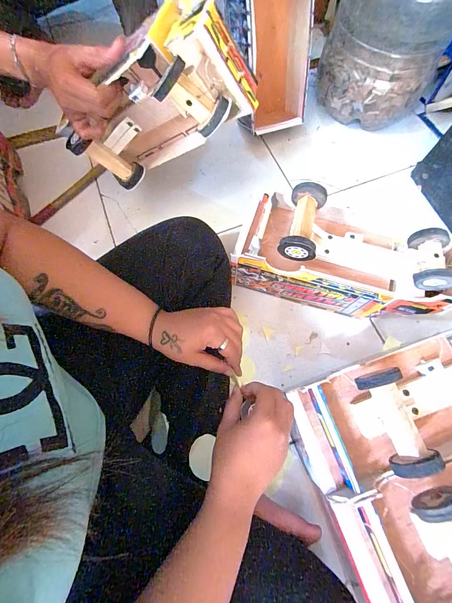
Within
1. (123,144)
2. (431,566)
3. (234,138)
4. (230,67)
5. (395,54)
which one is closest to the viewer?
(230,67)

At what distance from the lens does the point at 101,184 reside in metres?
0.616

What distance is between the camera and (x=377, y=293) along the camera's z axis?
410 mm

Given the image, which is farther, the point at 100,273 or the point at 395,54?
the point at 395,54

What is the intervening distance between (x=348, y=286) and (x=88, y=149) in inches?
17.55

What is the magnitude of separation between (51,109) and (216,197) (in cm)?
52.4

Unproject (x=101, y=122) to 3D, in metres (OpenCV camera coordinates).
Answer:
(-0.172, -0.249, 0.380)

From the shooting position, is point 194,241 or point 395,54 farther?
point 395,54

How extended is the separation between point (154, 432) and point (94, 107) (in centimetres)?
44.7

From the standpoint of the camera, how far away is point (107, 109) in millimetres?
368

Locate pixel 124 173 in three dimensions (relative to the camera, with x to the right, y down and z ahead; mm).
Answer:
(-171, -216, 468)

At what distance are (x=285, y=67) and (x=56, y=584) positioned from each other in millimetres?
814

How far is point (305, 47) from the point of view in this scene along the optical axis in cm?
53.1

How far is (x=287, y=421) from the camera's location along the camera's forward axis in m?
0.308

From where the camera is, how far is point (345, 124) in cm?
67.2

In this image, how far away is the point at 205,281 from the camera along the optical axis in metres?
0.419

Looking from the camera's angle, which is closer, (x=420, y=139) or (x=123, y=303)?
(x=123, y=303)

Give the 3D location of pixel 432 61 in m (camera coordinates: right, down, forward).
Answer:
(0.409, -0.474, 0.524)

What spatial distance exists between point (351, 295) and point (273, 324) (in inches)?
5.78

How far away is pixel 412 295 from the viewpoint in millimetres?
436

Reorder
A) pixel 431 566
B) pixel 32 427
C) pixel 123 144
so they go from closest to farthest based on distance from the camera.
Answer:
pixel 32 427, pixel 431 566, pixel 123 144

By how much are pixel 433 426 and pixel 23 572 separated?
0.440 meters

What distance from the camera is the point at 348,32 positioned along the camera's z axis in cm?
51.5
